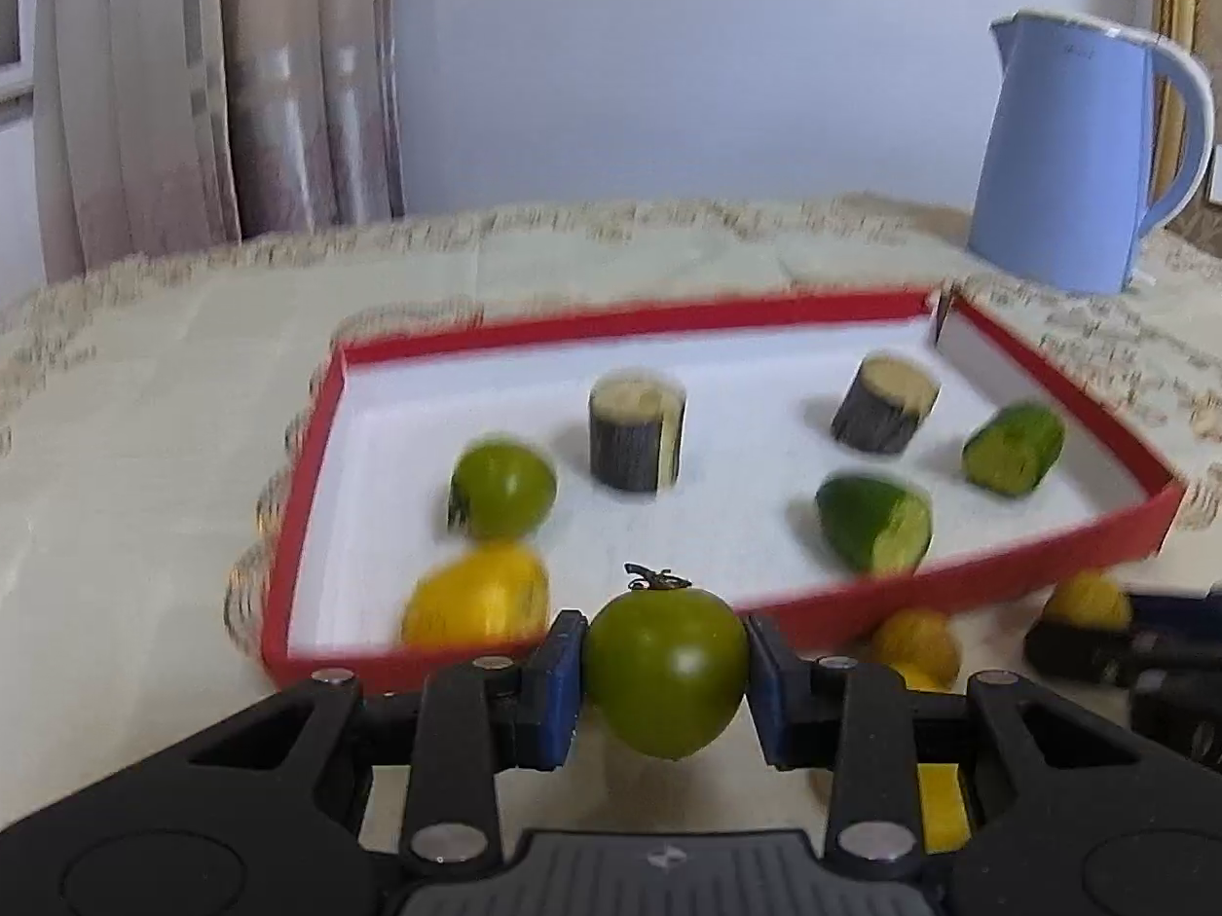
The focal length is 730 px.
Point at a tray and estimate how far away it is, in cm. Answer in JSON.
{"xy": [765, 371], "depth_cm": 35.1}
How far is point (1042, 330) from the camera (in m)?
0.438
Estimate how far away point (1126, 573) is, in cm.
23.7
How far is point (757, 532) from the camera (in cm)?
25.3
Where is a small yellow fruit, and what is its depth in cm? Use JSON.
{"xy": [484, 599], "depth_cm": 17.8}
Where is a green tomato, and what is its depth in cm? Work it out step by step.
Location: (662, 647)
Endpoints: (599, 612), (731, 718)
Size in pixels = sqrt((731 - 599)^2 + (718 - 612)^2) = 169 px
Real size ≈ 3.2 cm
Depth = focal length * real size / size in pixels = 730 * 3.2 / 169 = 13.8 cm
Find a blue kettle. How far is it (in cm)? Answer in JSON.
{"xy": [1062, 212], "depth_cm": 50.0}
